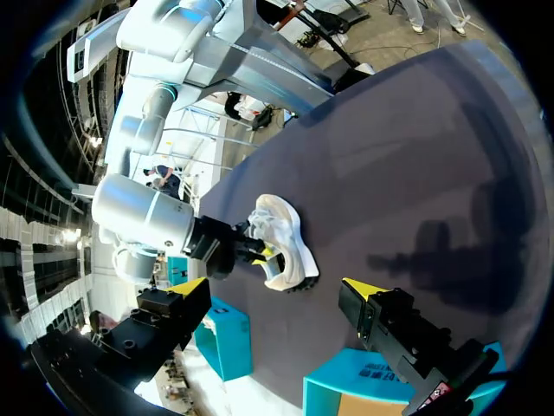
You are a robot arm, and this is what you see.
Distance of the surface at (167, 202) from the lens? Use mm. Write numbers in words. two hundred sixty-nine millimetres
Distance of the surface at (305, 202) from the lens? Use mm. Write numbers in words. four hundred seventy-seven millimetres
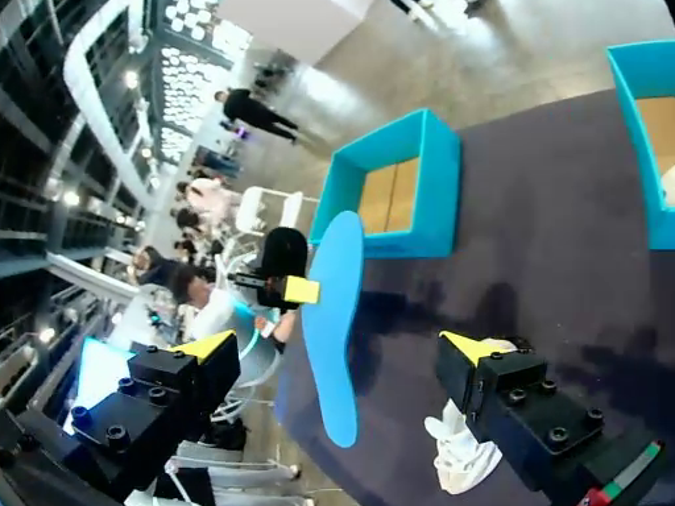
Distance of the surface at (170, 232) from the lens? Use mm. Write numbers in words. six thousand two hundred fifty-eight millimetres
Distance of the surface at (185, 95) from the lens? Use mm. Write numbers in words. five thousand seven hundred sixty-nine millimetres
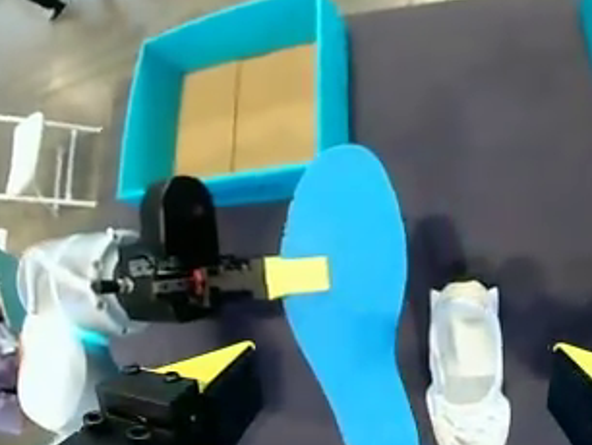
Distance of the surface at (395, 318) from the lens? Use mm. Write numbers in words. two hundred fifty-eight millimetres
Distance of the surface at (455, 293) from the lens? Use mm. Write numbers in words. four hundred forty-four millimetres
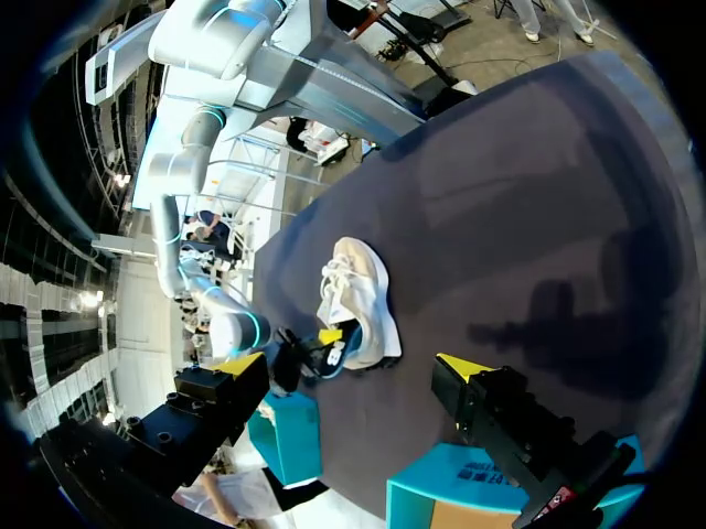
Distance of the surface at (322, 325) from the lens? Use mm. Write numbers in words. six hundred thirty-four millimetres
Distance of the surface at (168, 234) from the lens? Use mm. Write numbers in words. five hundred three millimetres
